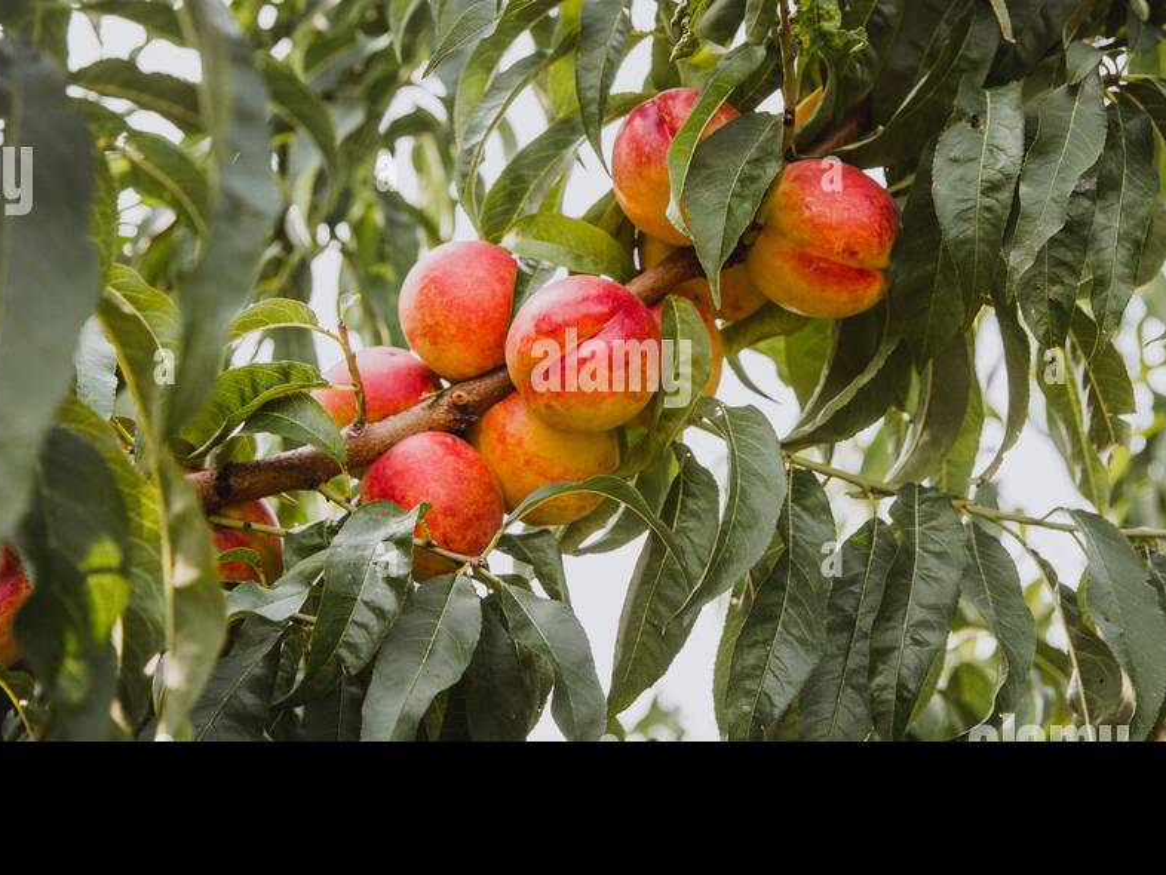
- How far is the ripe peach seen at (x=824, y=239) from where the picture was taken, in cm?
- Approx. 76.6 cm.
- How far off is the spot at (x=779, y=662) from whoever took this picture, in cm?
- Approx. 73.1 cm.
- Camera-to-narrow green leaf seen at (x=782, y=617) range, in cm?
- Approx. 74.3 cm.
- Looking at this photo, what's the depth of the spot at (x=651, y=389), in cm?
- Approx. 76.9 cm.
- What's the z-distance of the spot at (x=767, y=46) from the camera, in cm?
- Approx. 77.6 cm.
